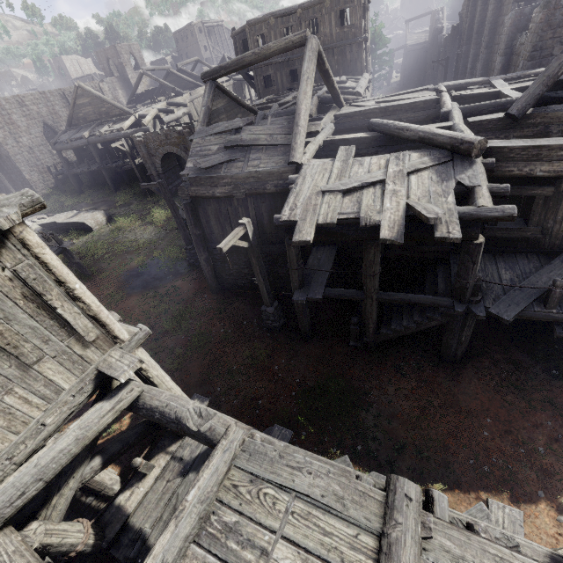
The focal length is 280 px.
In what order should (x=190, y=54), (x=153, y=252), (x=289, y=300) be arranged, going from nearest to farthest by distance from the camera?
(x=289, y=300), (x=153, y=252), (x=190, y=54)

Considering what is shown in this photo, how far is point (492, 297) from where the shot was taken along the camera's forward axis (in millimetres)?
7355

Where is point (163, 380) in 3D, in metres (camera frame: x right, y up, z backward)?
(-2.55, -2.14, -6.08)

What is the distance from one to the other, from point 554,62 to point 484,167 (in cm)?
421

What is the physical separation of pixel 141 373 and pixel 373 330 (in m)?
6.75

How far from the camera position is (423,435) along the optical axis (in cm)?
753

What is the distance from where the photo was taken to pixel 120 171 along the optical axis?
26.8 metres

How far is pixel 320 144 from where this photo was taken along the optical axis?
35.0 feet

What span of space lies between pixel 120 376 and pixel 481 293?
844 centimetres

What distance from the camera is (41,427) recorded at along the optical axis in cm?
421

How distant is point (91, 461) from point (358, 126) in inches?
596

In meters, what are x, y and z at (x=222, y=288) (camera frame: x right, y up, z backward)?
(-2.93, -0.33, -13.90)

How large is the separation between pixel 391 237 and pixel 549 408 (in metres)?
6.51

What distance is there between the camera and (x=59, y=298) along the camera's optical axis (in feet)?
14.0

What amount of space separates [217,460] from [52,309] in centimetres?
331

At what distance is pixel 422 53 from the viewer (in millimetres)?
39969

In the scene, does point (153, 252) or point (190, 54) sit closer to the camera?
point (153, 252)

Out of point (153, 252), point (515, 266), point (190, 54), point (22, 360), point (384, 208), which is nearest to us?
point (22, 360)

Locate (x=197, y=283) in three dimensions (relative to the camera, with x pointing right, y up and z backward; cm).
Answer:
(-446, -12, -1495)

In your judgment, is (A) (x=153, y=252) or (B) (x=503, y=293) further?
(A) (x=153, y=252)

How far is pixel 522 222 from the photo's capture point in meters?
8.03

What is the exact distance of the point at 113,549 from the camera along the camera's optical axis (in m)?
5.32

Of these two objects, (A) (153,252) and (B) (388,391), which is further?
(A) (153,252)
